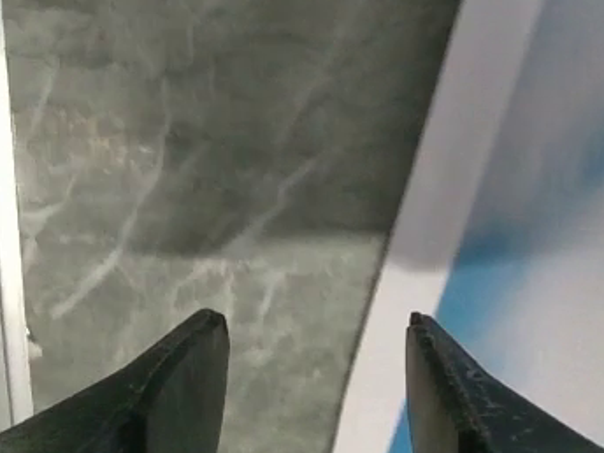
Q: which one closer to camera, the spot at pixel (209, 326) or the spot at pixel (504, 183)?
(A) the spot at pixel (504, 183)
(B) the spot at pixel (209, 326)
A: B
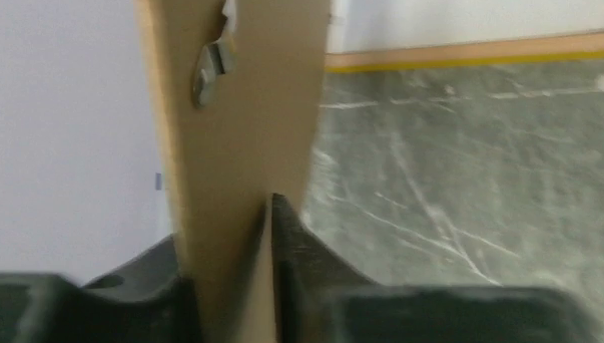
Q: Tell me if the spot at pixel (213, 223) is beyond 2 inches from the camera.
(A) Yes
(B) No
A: A
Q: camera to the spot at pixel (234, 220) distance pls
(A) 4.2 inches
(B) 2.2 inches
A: A
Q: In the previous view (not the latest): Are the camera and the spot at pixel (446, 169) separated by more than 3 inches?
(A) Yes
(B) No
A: A
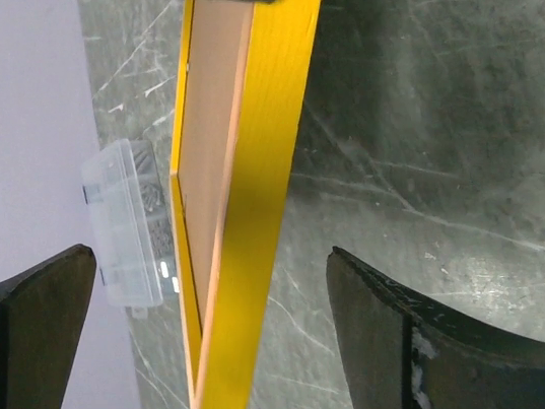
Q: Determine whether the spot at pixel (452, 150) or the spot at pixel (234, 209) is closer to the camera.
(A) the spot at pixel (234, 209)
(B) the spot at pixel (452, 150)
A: A
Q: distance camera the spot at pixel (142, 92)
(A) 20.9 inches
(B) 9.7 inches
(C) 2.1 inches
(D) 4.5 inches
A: A
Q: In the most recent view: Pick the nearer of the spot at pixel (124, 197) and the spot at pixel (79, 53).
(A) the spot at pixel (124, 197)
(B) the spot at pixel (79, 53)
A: A
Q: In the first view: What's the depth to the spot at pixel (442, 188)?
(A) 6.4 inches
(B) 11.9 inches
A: A
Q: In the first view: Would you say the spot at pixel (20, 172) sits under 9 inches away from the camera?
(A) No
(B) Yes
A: B
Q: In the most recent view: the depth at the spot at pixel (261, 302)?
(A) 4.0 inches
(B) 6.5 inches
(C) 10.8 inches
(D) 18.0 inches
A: B
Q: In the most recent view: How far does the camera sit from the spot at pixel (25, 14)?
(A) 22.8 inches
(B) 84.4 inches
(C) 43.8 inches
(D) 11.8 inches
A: A
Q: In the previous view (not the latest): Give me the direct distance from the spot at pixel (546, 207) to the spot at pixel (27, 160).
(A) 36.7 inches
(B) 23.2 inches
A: B
